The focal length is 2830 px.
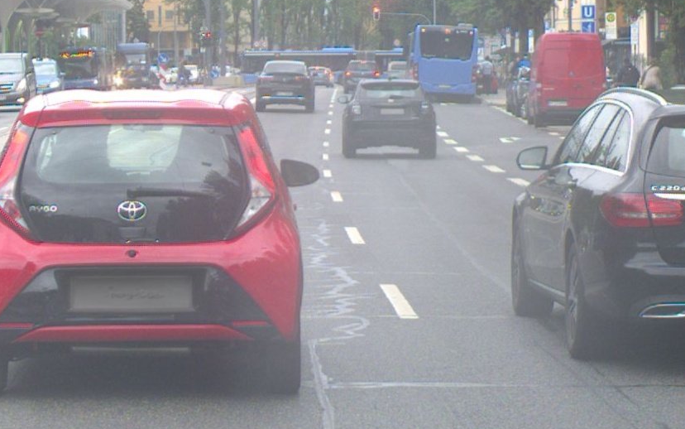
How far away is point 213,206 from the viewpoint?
506 inches

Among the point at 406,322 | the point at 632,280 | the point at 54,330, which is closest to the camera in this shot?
the point at 54,330

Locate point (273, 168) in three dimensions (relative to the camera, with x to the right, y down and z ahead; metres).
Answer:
(-0.31, -0.21, 12.99)

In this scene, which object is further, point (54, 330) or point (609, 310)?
point (609, 310)

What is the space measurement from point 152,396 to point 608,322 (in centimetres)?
268

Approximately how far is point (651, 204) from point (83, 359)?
299cm

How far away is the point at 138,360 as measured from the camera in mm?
13077

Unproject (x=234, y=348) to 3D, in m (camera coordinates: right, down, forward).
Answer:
(-0.49, 0.60, 12.80)

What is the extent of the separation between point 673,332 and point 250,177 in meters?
2.40

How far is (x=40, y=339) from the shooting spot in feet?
41.9

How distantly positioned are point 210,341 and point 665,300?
2.50 metres

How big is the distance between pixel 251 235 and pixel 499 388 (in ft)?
6.29

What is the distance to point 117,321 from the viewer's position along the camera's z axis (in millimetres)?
12905

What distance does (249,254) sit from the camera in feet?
42.2

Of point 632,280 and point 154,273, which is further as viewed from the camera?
point 632,280

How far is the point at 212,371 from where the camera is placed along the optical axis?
13.2m

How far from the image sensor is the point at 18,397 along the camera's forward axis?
13.1m

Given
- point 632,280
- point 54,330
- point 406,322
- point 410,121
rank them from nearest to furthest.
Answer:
point 54,330
point 632,280
point 406,322
point 410,121

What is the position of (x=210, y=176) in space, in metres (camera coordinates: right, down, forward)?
(-0.60, -0.17, 12.89)

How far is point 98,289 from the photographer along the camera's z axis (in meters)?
12.7

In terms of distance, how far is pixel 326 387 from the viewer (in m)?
14.1

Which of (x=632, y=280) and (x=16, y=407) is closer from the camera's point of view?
(x=16, y=407)

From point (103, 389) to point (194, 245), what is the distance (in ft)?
4.36
